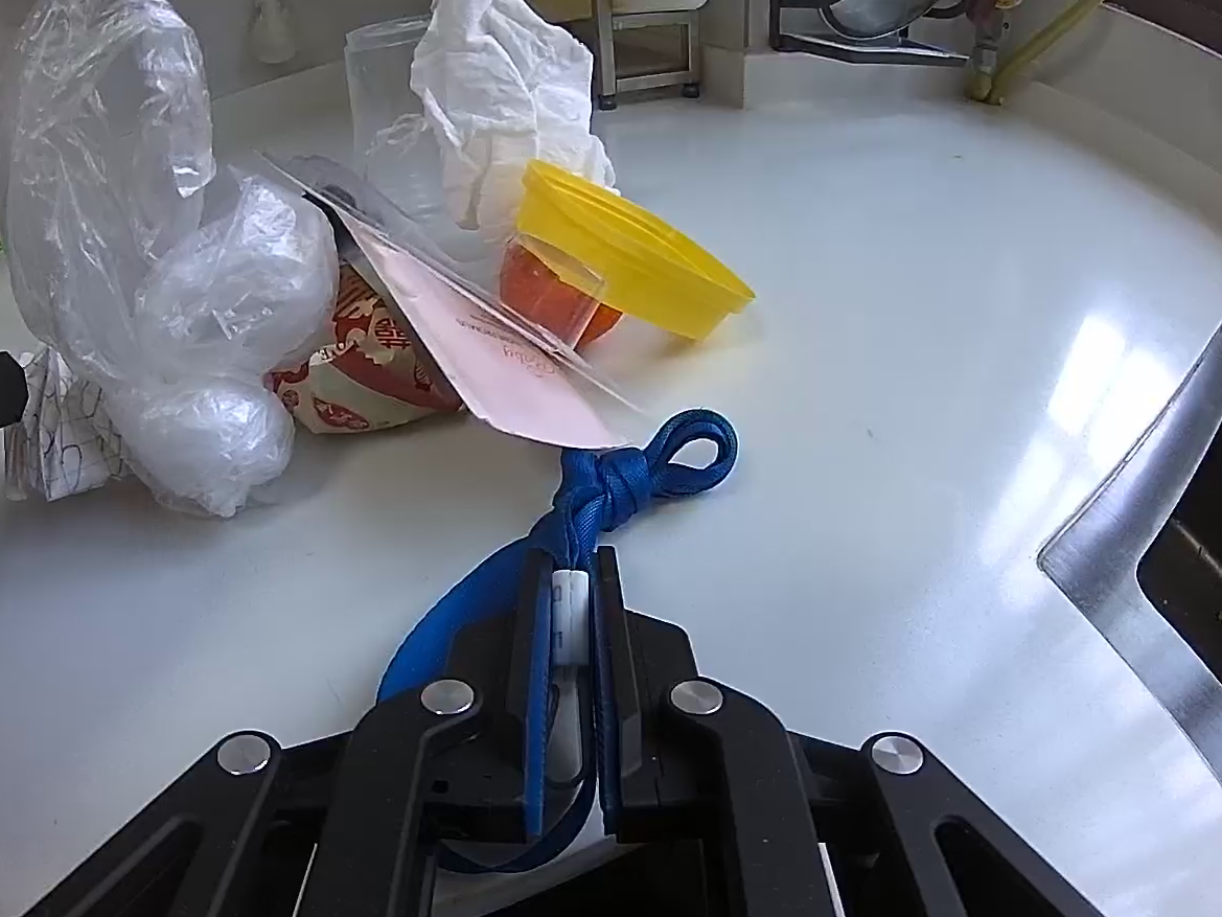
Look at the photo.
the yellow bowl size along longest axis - 68 mm
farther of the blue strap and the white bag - The white bag
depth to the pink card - 157 mm
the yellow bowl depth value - 163 mm
